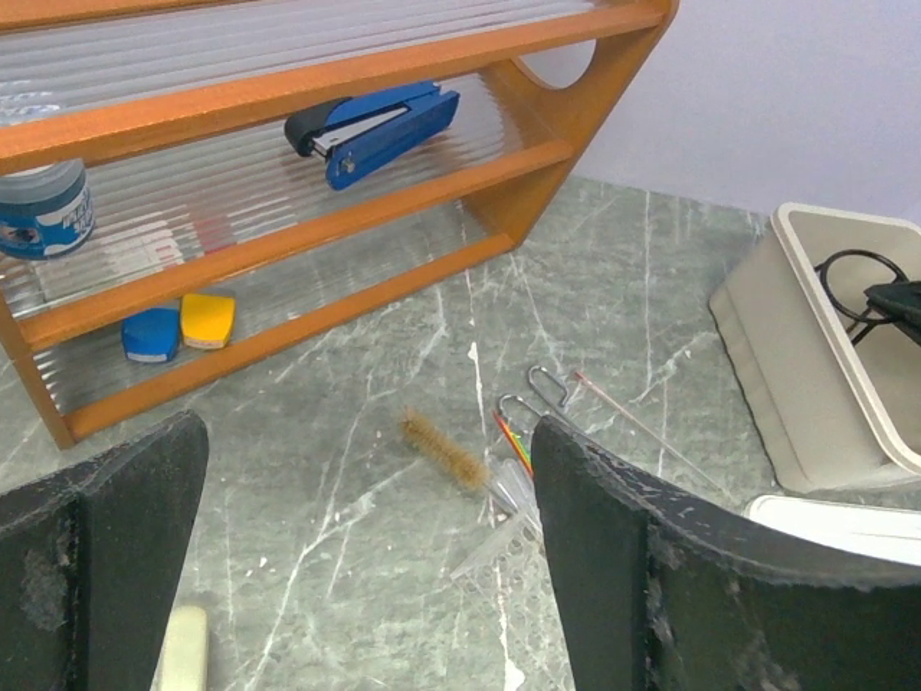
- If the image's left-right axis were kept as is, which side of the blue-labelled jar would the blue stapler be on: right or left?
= right
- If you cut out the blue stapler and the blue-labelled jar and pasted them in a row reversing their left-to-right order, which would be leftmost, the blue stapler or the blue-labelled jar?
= the blue stapler
